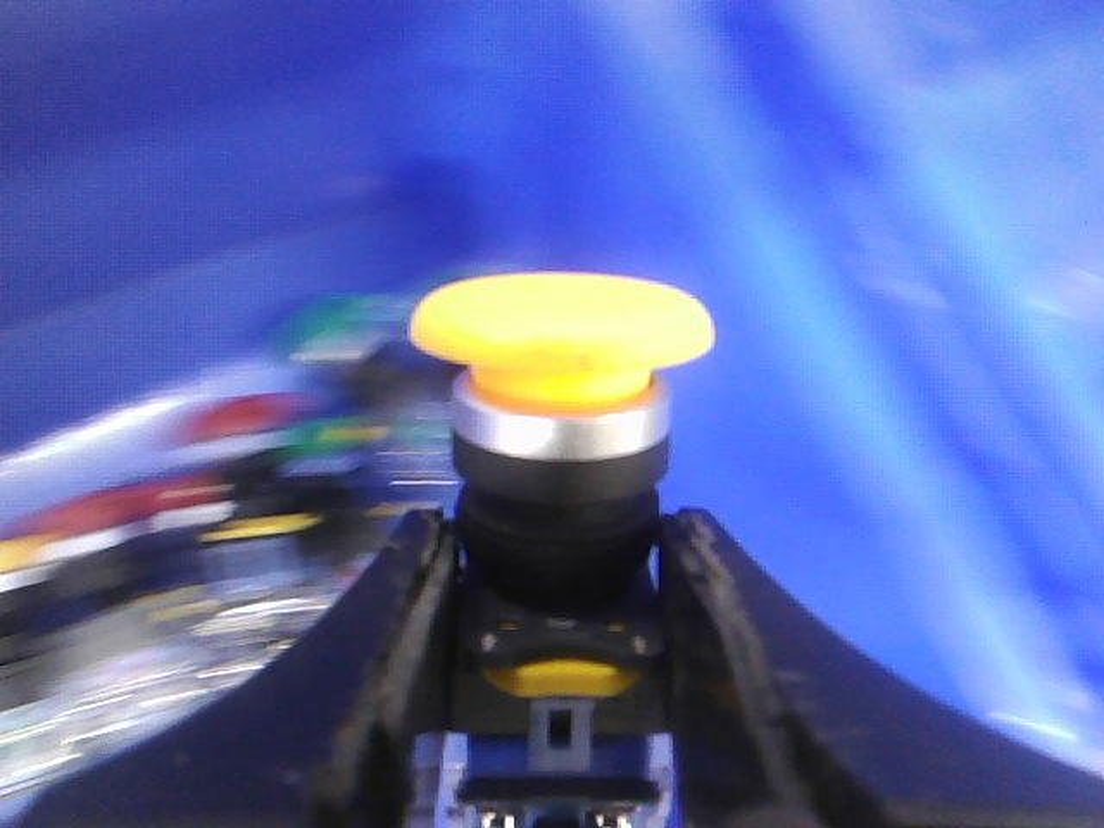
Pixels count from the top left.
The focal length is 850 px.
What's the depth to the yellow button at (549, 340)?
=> The depth is 0.10 m.
